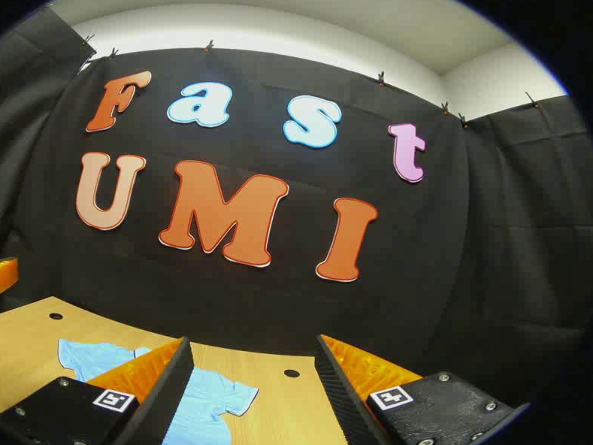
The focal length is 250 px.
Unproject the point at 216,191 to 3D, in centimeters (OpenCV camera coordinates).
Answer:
(-23.2, -10.7, 68.1)

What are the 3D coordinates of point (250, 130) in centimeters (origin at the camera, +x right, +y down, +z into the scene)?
(-13.6, -34.1, 72.5)

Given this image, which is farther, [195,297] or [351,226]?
[351,226]

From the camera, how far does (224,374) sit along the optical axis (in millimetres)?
521

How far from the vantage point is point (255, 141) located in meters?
0.725

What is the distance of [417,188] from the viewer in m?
0.866

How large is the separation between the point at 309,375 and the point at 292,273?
1.244ft

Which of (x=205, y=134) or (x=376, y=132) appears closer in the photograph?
(x=205, y=134)

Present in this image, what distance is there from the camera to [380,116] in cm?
86.1

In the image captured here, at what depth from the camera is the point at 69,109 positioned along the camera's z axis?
517 mm

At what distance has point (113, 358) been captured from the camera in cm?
39.7

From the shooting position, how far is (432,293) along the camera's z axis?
2.802ft

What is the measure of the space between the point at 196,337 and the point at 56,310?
542 mm

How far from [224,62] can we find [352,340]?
129.5 centimetres

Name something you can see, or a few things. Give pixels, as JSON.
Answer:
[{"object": "shirt", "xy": [199, 425]}, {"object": "table", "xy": [285, 425]}]

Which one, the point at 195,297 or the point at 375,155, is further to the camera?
the point at 375,155

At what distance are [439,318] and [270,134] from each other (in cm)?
107.5

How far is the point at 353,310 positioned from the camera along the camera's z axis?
2.591ft
